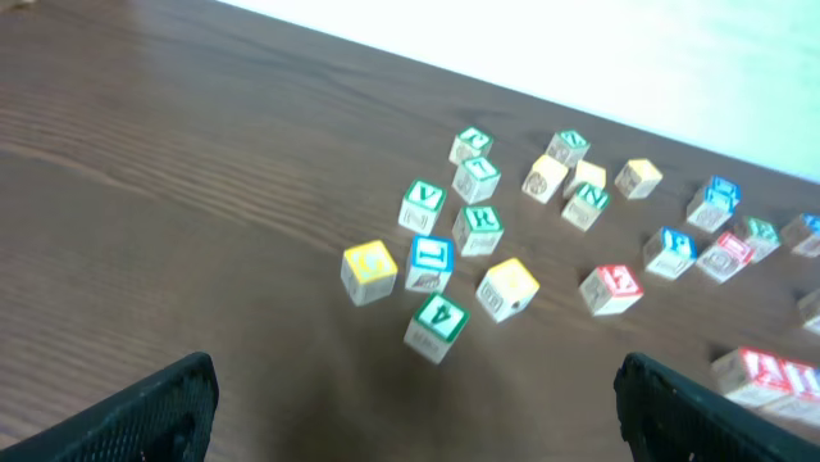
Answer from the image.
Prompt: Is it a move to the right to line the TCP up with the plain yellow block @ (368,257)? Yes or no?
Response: No

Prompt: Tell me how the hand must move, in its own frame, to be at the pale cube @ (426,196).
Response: Right: 1.1 cm, down: 5.5 cm, forward: 25.6 cm

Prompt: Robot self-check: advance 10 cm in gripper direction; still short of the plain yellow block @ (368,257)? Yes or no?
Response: Yes

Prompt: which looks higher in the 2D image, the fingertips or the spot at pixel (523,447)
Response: The fingertips

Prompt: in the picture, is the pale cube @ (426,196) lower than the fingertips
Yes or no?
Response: No

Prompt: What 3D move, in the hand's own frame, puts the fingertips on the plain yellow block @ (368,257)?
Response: Left: 3.1 cm, down: 7.5 cm, forward: 18.9 cm

